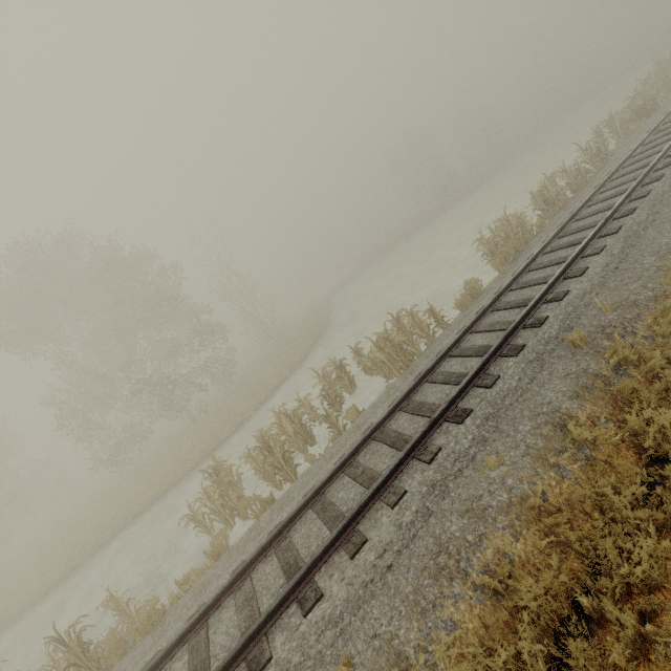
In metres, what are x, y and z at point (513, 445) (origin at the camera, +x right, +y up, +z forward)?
(2.83, -1.74, 5.34)

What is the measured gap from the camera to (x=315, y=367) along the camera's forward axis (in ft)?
66.3

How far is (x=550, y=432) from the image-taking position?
203 inches

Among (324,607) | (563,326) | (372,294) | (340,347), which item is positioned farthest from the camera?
(372,294)

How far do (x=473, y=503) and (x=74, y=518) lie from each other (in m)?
30.7

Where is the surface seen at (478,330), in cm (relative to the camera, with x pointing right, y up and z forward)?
(378, 12, 886)

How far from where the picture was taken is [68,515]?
28891 mm

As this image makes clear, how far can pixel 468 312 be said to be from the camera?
1082 centimetres

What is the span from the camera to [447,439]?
20.3ft

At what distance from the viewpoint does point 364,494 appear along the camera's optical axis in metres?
6.37

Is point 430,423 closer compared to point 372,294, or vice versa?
point 430,423

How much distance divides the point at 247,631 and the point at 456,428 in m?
4.66

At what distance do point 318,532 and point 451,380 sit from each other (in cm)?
423

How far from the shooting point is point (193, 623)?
6055 mm

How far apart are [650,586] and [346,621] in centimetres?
355

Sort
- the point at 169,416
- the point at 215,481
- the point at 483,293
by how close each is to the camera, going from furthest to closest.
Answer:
1. the point at 169,416
2. the point at 483,293
3. the point at 215,481

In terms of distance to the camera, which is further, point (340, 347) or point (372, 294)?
point (372, 294)

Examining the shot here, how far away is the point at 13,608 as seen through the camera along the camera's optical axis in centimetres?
1622

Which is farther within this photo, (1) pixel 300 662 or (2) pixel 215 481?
(2) pixel 215 481

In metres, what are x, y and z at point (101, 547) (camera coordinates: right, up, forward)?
(-11.64, -10.55, 16.67)
